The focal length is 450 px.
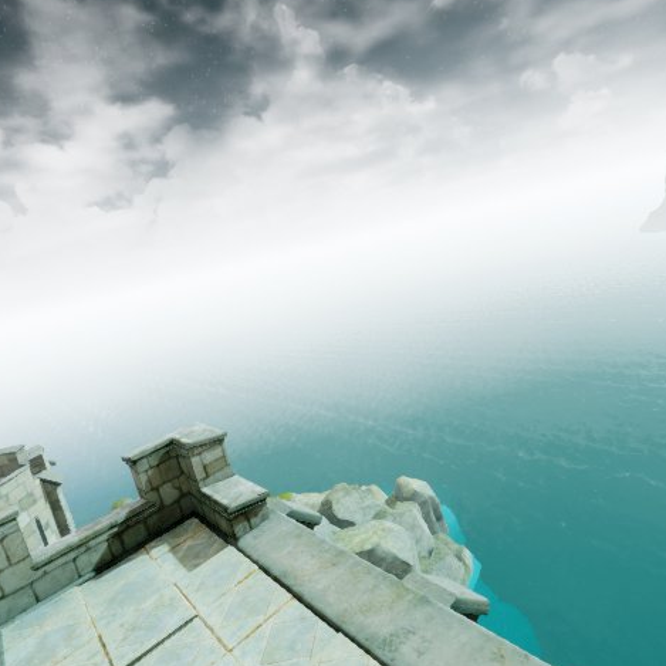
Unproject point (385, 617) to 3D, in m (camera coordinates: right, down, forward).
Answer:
(0.57, 2.90, 4.87)

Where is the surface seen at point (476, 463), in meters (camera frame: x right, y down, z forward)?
(17.69, 15.88, 55.40)

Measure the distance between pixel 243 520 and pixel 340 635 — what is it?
2600mm

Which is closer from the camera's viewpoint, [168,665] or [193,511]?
[168,665]

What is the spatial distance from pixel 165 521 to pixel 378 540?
22.1m

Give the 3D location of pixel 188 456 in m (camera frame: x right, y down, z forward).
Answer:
(-2.26, 1.96, 7.65)

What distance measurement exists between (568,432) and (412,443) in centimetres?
2122

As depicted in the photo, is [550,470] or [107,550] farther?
[550,470]

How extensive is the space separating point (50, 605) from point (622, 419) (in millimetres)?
70629

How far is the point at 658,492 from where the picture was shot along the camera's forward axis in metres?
44.0

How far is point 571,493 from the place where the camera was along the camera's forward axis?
45863mm

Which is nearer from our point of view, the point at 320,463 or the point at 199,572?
the point at 199,572

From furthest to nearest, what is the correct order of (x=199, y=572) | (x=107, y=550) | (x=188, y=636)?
(x=107, y=550) → (x=199, y=572) → (x=188, y=636)

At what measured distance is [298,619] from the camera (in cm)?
530

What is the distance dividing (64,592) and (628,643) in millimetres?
43867

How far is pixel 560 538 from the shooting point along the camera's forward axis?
42.1m

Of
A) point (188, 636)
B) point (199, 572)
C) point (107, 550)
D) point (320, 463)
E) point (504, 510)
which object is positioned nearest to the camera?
point (188, 636)

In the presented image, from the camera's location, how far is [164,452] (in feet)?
26.1

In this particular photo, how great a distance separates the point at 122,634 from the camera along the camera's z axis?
5.90 m

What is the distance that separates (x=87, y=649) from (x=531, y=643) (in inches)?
1327

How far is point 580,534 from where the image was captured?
42.0 metres

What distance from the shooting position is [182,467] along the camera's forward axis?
26.4 feet

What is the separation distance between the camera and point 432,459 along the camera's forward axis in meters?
62.3
